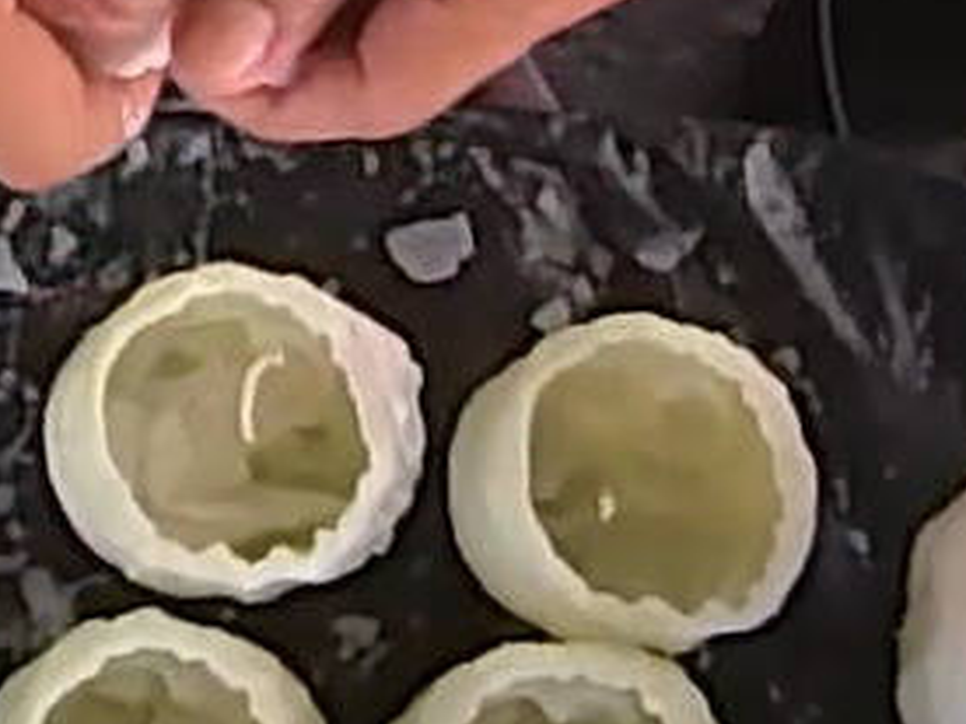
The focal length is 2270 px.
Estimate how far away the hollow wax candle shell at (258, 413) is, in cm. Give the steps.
Edge pixels: (41, 437), (427, 437)
True span ~ 8.7 cm
Span in pixels = 427 - 41 = 386 px
Distance from the camera = focal length * true span / span in pixels = 2270 * 8.7 / 386 = 51.2 cm
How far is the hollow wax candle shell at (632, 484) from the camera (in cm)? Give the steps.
Edge pixels: (446, 484), (817, 484)
True span ~ 8.3 cm
Span in pixels = 817 - 446 = 371 px
Distance from the camera = focal length * true span / span in pixels = 2270 * 8.3 / 371 = 50.8 cm
